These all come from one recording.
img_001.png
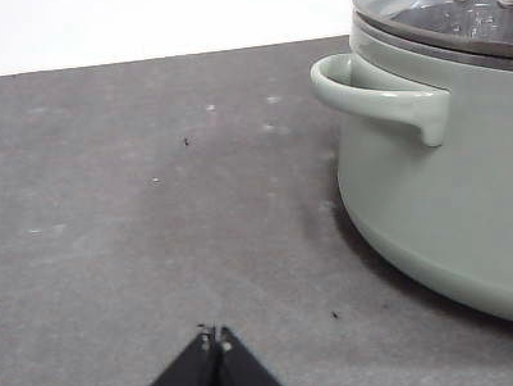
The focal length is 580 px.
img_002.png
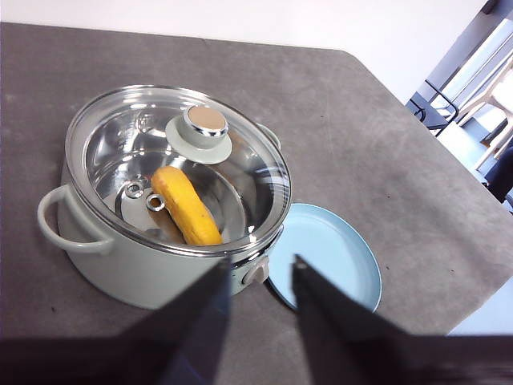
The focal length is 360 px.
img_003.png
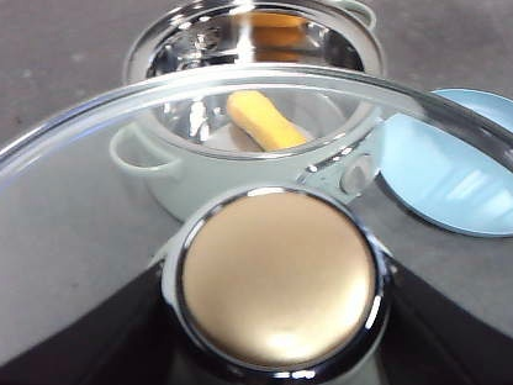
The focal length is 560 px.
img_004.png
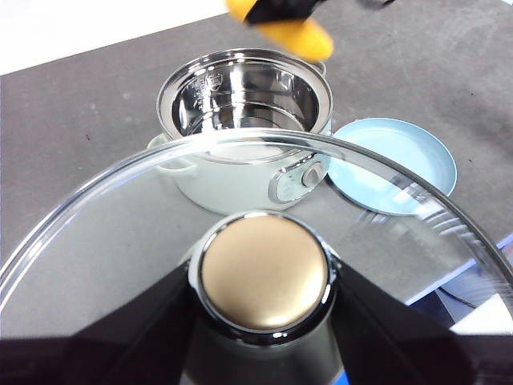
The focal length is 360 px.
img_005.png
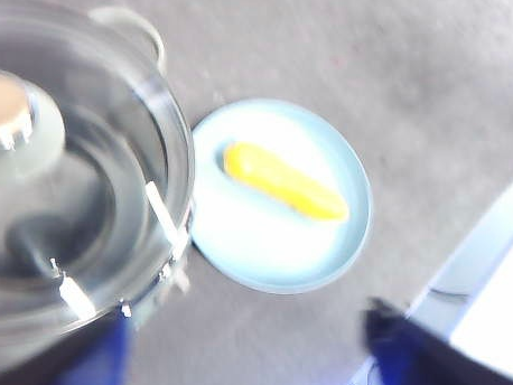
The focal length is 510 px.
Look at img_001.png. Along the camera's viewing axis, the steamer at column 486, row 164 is 0.25 m out.
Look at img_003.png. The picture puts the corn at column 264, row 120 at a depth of 0.48 m.
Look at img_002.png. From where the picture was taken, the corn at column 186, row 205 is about 0.41 m away.
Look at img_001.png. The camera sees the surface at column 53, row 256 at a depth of 0.37 m.
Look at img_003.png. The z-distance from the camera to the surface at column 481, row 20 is 0.74 m.
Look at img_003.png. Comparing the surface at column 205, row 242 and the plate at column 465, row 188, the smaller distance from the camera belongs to the surface at column 205, row 242.
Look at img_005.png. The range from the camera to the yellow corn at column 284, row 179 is 0.49 m.
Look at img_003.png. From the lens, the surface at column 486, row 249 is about 0.52 m away.
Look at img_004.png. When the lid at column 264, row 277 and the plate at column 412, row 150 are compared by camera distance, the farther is the plate.
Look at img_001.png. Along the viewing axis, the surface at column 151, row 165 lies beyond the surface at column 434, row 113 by 0.23 m.
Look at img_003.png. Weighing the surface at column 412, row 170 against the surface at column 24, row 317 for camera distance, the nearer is the surface at column 24, row 317.
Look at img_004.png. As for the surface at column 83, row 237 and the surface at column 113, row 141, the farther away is the surface at column 113, row 141.
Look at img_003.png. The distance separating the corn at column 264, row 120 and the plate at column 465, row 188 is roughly 0.23 m.
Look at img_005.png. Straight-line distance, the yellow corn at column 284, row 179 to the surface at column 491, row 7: 0.44 m.
